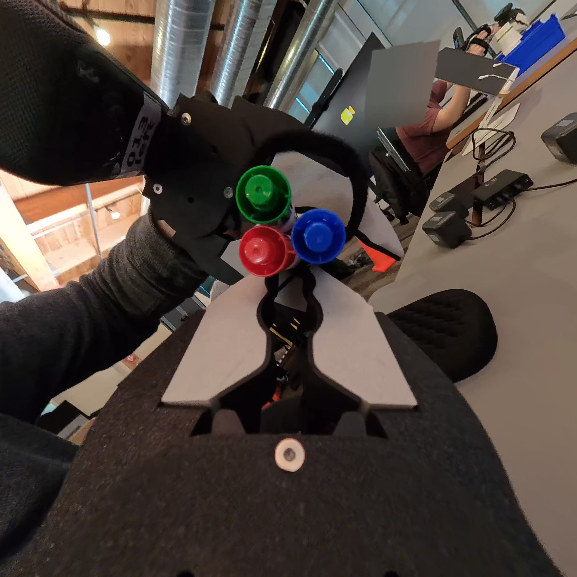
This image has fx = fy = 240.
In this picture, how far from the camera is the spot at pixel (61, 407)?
153.5 centimeters.
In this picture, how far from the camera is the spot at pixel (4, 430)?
26.1 centimeters.
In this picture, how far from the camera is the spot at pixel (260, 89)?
423.6 centimeters.
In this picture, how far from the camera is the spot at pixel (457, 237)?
46.2 centimeters.
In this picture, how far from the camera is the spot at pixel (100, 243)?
424.8 centimeters.
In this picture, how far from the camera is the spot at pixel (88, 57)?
6.1 centimeters.
